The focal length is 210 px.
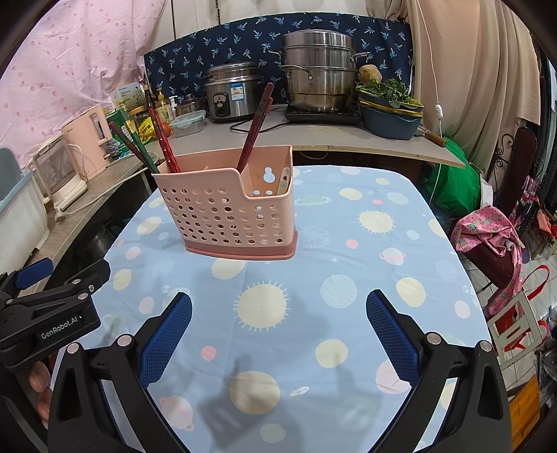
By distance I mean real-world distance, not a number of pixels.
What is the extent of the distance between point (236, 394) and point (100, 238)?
62.9cm

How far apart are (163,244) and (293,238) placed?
238 millimetres

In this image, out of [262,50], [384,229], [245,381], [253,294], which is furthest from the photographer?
[262,50]

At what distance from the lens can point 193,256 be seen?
329 mm

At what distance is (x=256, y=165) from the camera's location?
27.8 centimetres

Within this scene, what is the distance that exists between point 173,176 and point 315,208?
0.249 m

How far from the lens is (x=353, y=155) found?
0.594 m

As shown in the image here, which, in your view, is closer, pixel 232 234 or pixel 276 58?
pixel 232 234

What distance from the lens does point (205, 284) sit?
0.287m

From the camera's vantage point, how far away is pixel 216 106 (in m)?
0.738

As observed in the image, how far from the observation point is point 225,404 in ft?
0.554

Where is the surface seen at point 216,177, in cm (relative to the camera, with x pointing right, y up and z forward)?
(-7.1, 6.3, 22.7)

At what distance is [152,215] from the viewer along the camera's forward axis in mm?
431

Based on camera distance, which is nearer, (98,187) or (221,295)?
(221,295)

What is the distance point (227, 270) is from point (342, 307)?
0.543 ft

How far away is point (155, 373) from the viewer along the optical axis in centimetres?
6.0

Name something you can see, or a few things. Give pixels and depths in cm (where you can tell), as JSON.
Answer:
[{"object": "pink perforated utensil holder", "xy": [226, 209], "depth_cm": 26.2}, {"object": "back counter", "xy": [331, 136], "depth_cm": 60.6}, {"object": "planet-print tablecloth", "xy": [348, 244], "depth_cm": 31.7}, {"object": "rice cooker", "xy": [233, 91], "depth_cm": 69.6}, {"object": "steel steamer", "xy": [319, 77], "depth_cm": 57.1}, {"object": "pale spoon handle", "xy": [284, 183]}]

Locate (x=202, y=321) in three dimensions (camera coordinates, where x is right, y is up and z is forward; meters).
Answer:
(-0.098, -0.110, 0.245)
